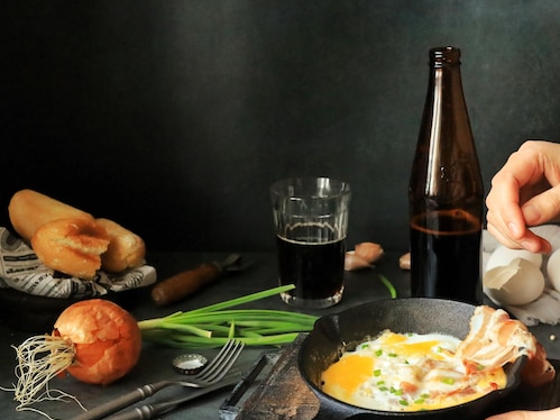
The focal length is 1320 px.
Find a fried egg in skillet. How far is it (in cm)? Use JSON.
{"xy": [407, 373], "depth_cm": 111.4}
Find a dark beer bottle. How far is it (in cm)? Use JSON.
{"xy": [444, 191], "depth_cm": 134.0}
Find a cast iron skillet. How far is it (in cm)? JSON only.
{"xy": [357, 417], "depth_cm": 103.3}
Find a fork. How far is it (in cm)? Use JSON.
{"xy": [146, 392], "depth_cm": 121.7}
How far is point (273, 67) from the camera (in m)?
1.573
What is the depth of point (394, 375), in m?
1.124
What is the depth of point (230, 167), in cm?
162.2
